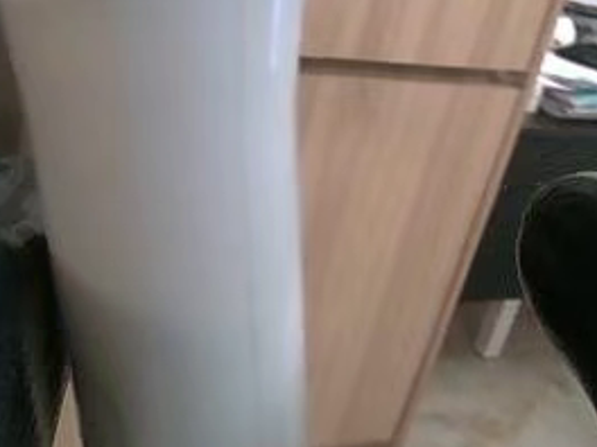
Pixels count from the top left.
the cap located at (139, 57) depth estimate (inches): 2.6
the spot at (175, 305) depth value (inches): 3.0
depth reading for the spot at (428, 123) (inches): 44.1
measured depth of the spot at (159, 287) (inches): 3.0
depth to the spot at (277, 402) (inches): 3.2
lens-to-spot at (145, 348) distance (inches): 3.1
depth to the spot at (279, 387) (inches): 3.2
